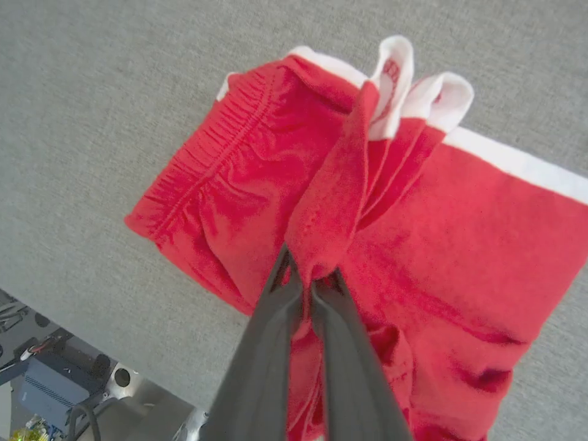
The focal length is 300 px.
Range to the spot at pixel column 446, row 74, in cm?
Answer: Maybe 14.0 centimeters.
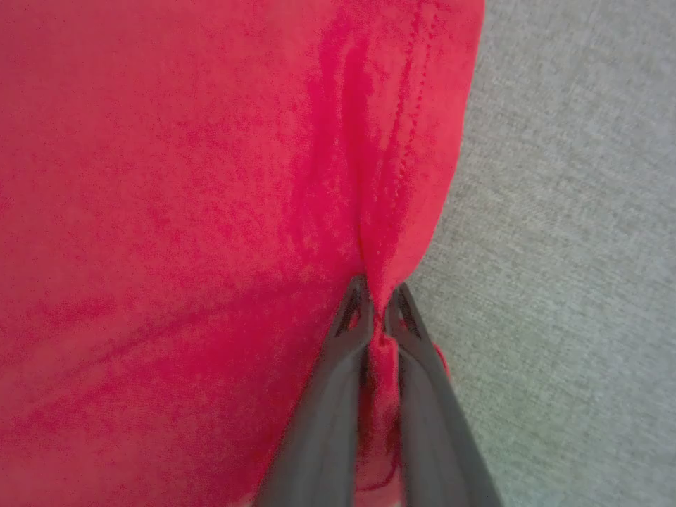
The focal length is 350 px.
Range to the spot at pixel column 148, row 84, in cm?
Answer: Maybe 10.4 centimeters.
